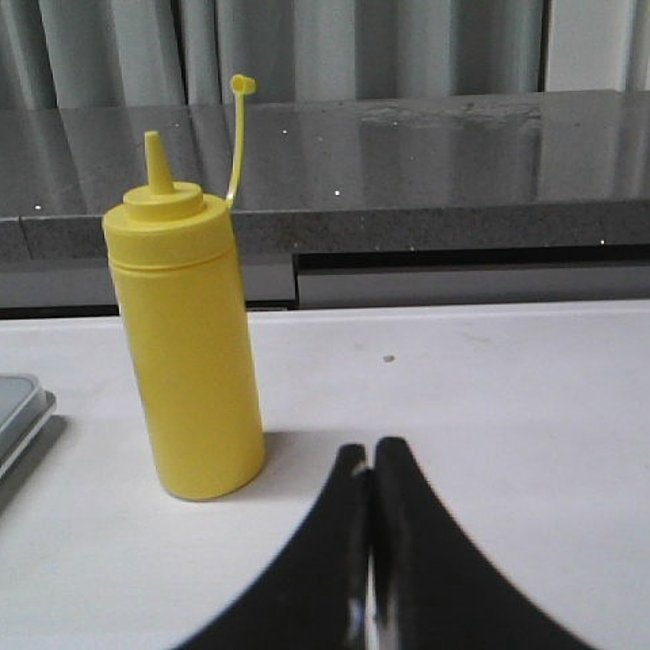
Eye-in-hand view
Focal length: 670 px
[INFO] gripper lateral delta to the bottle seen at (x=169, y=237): left 9.8 centimetres
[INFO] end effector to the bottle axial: 20.3 centimetres
